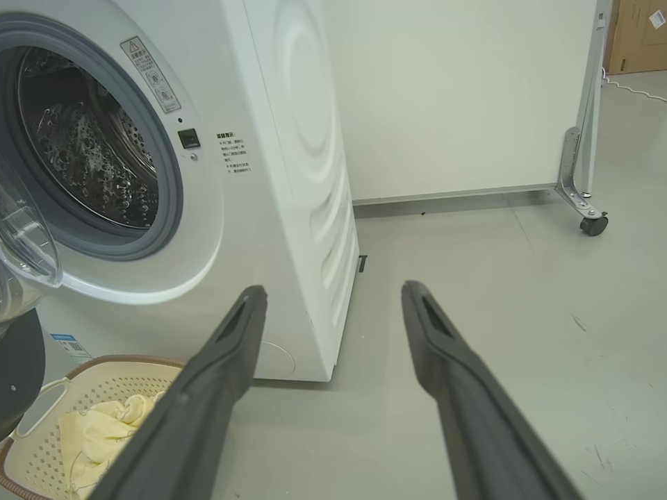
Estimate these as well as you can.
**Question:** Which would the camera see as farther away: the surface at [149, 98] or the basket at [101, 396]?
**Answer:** That would be the basket at [101, 396].

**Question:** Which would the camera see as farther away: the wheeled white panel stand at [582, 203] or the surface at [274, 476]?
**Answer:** That would be the wheeled white panel stand at [582, 203].

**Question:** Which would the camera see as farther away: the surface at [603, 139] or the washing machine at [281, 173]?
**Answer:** That would be the surface at [603, 139].

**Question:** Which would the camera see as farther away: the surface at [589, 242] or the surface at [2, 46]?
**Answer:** That would be the surface at [589, 242].

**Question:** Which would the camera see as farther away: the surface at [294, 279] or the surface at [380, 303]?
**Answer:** That would be the surface at [380, 303].

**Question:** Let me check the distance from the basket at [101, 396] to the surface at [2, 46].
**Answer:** Approximately 0.531m.

